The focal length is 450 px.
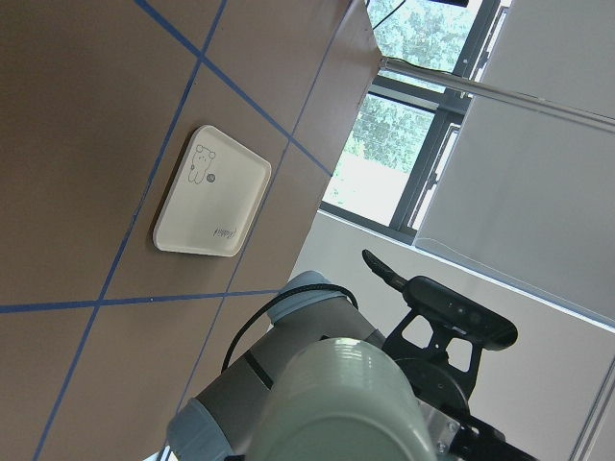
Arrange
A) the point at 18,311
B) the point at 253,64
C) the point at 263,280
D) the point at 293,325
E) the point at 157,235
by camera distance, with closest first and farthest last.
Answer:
1. the point at 293,325
2. the point at 18,311
3. the point at 157,235
4. the point at 253,64
5. the point at 263,280

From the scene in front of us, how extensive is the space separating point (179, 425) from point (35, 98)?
35.8 centimetres

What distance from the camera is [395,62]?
135.2 centimetres

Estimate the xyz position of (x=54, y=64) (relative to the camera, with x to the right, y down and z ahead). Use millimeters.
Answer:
(-263, -175, 462)

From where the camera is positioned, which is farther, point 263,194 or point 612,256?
point 612,256

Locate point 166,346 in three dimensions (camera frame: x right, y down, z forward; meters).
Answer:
(-0.282, 0.228, 0.894)

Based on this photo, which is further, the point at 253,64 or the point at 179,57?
the point at 253,64

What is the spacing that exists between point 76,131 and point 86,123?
1.5 centimetres

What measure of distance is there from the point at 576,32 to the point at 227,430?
8.404 feet

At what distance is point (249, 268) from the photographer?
1.111m

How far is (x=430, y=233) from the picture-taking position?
2.388 meters

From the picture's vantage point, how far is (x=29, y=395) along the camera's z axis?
610 mm

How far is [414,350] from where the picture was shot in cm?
36.4

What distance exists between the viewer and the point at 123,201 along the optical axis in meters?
0.629

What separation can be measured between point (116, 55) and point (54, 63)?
0.082 meters

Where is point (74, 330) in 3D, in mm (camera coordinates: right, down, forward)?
(-336, 142, 642)

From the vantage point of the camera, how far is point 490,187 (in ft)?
7.501

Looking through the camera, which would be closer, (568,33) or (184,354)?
(184,354)

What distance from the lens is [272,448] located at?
187 millimetres

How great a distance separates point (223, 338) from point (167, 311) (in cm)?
31.1

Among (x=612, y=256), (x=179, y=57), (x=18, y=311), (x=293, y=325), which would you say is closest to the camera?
(x=293, y=325)

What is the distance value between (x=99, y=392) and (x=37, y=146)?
45.6 centimetres

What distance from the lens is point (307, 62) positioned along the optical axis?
0.963 m
